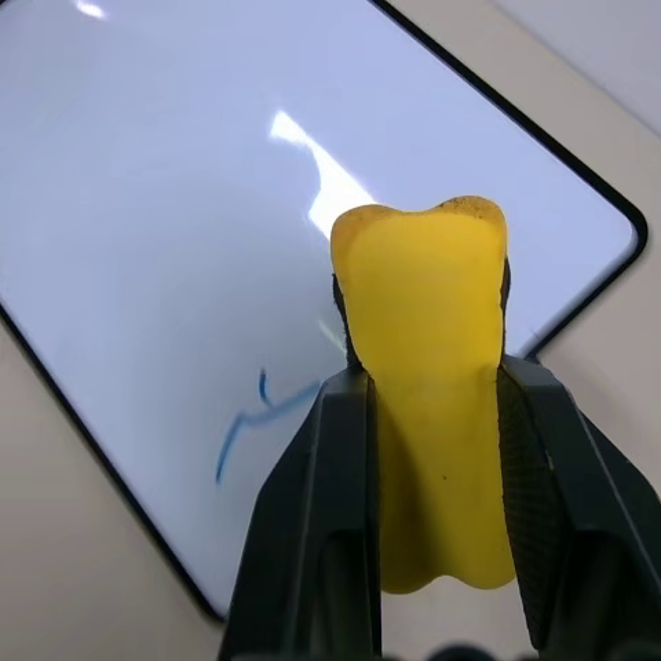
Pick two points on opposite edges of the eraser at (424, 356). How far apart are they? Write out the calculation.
Physical size ≈ 6.3 cm
Edge pixels: (417, 212), (435, 578)
Size in the image = sqrt((435 - 417)^2 + (578 - 212)^2) = 366 px
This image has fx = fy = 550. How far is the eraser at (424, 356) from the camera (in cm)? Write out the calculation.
Distance from the camera = focal length * physical size / size in the image = 550 * 6.3 / 366 = 9.5 cm
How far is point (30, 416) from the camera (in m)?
0.211
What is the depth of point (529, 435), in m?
0.075
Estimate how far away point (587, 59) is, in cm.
24.9
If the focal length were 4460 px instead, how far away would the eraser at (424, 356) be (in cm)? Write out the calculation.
Distance from the camera = focal length * physical size / size in the image = 4460 * 6.3 / 366 = 76.8 cm
